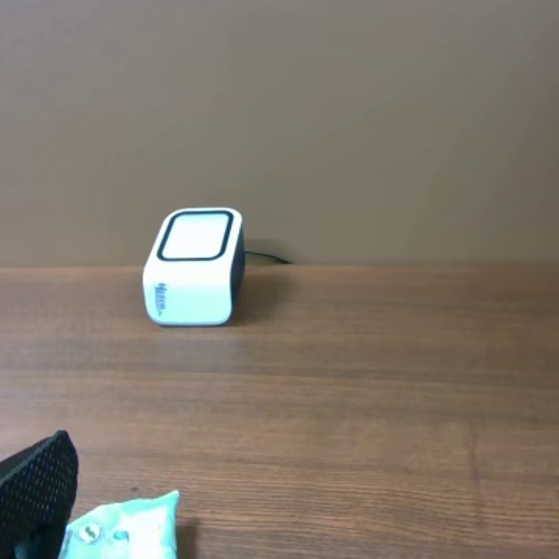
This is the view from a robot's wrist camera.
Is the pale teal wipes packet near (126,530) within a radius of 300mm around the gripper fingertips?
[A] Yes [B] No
[A]

